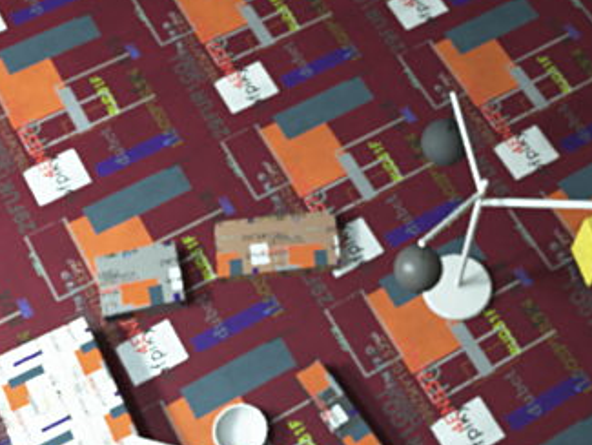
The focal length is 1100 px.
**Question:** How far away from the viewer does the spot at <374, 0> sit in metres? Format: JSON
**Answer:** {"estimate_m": 2.04}

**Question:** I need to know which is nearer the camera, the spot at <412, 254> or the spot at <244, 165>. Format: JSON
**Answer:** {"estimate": "spot at <412, 254>"}

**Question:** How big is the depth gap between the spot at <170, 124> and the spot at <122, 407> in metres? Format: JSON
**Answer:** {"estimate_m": 0.28}

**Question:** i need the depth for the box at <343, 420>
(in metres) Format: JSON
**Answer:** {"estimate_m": 1.66}

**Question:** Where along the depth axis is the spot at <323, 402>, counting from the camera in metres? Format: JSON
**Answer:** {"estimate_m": 1.67}

